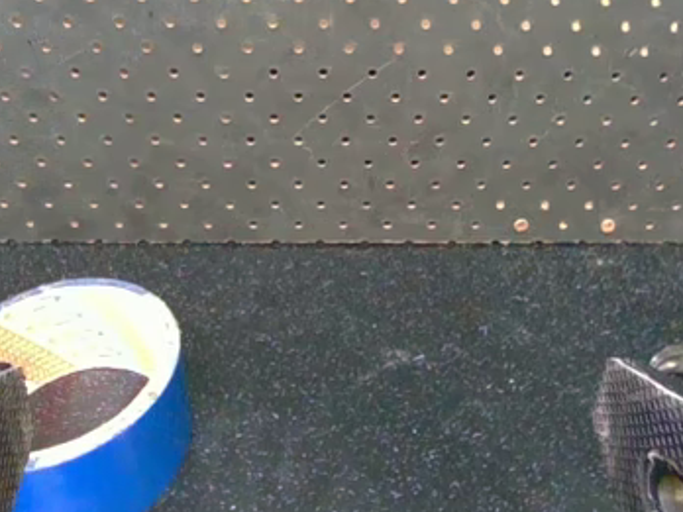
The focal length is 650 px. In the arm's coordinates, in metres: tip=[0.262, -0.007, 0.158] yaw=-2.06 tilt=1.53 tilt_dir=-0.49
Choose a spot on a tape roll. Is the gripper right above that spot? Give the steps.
Tape roll: at (89, 336)
Going straight down, the gripper lands: below the image
Gap right in the image ≈ -0.102 m
Gap up in the image ≈ 0.136 m
Image right, in the arm's axes = (cos(yaw), sin(yaw)) = (cos(-2.06), sin(-2.06)) = (-0.470, -0.883)
Image up, in the arm's axes = (-sin(yaw), cos(yaw)) = (0.883, -0.470)
Move = gap right × image right + gap up × image up = -0.102 × (-0.470, -0.883) + 0.136 × (0.883, -0.470) = (0.168, 0.026) m
Target = tip + move = (0.262, -0.007) + (0.168, 0.026) = (0.430, 0.019) m
Length of the move = √(0.168² + 0.026²) = 0.170 m
Lined up (within 0.02 m)? 0.170 ≥ 0.02, so no
